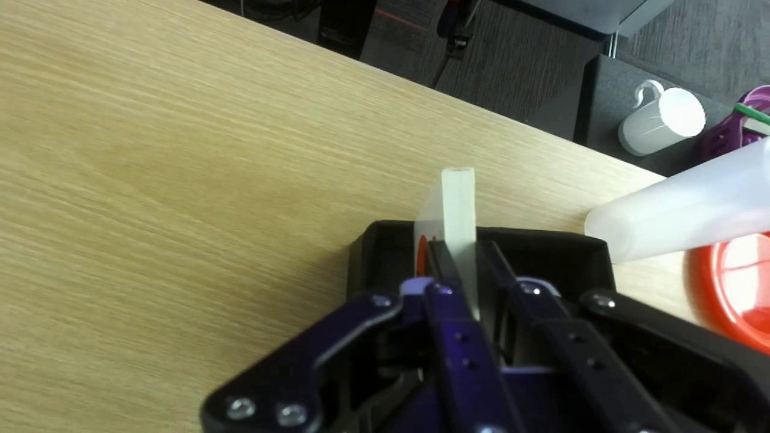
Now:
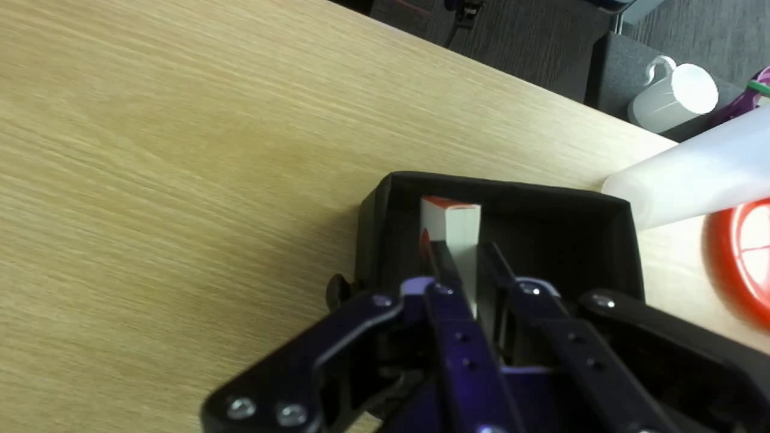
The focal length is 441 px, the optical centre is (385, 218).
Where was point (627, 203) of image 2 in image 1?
[604, 243]
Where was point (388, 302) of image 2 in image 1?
on the gripper
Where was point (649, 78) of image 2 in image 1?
[638, 101]
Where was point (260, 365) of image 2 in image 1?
on the gripper
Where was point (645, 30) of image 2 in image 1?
[641, 44]
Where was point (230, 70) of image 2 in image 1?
[227, 117]
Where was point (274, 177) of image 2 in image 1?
[269, 218]
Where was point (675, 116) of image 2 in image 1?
[664, 139]
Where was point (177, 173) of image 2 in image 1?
[177, 217]
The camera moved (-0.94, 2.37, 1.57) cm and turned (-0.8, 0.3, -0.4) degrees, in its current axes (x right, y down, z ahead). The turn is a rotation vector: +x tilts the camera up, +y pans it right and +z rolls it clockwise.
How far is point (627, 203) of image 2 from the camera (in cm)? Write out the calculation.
Match in image 1: (604, 243)
Lens distortion: small
Without the rotation = (604, 243) rotated by (0.8, -0.3, 0.4) degrees = (601, 238)
Parallax in y = 238 - 203 = 35 px
Pixels from centre = 238 - 218 = 20 px
Depth = (focal length * move down - pixels from centre * move ahead) / parallax = (441 * 2.37 - 20 * 1.57) / 35 = (1045.17 - 31.4) / 35 = 1013.77 / 35 = 29.0 cm
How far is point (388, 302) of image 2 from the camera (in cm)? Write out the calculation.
Match in image 1: it moves with the camera, so can't triangulate
Depth by eye ≈ 11.9 cm
